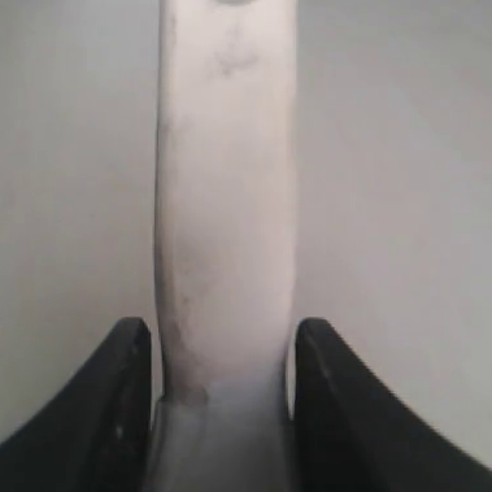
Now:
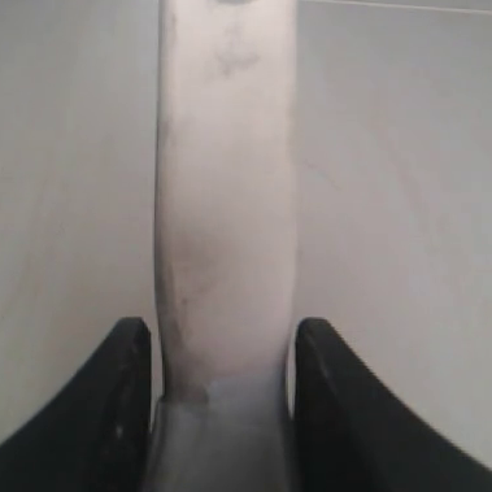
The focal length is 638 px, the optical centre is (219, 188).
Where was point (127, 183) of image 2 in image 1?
[77, 152]
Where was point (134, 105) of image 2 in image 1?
[79, 81]
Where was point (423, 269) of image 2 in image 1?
[363, 210]
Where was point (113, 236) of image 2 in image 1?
[66, 201]
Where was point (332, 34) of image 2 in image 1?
hidden
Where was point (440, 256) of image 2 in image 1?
[378, 198]
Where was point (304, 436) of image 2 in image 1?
on the gripper
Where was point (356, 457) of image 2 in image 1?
on the gripper
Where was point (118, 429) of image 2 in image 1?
on the gripper
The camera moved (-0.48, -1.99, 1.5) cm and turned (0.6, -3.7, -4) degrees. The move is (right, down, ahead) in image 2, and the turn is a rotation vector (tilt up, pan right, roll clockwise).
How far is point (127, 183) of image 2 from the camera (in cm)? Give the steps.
Match in image 1: (77, 152)
Lens distortion: small
Corrected for the turn = (77, 152) rotated by (-0.6, 3.7, 4) degrees = (122, 151)
Parallax in y = 151 - 183 = -32 px
Pixels from centre = 151 - 188 = -37 px
Depth = (focal length · move down - pixels from centre · move ahead) / parallax = (638 · (-1.99) - (-37) · 1.5) / (-32) = (-1269.62 - (-55.5)) / (-32) = -1214.12 / (-32) = 37.9 cm
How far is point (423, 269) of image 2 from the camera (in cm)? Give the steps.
Match in image 1: (363, 210)
Lens distortion: small
Corrected for the turn = (363, 210) rotated by (-0.6, 3.7, 4) degrees = (405, 229)
Parallax in y = 229 - 269 = -40 px
Pixels from centre = 229 - 188 = 41 px
Depth = (focal length · move down - pixels from centre · move ahead) / parallax = (638 · (-1.99) - 41 · 1.5) / (-40) = (-1269.62 - 61.5) / (-40) = -1331.12 / (-40) = 33.3 cm
